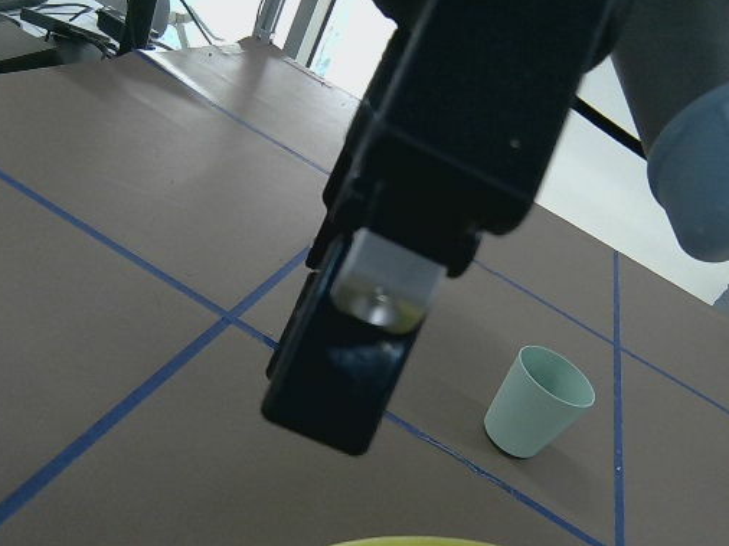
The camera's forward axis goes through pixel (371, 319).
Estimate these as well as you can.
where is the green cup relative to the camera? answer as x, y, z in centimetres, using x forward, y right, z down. (57.2, 15.0, 6.2)
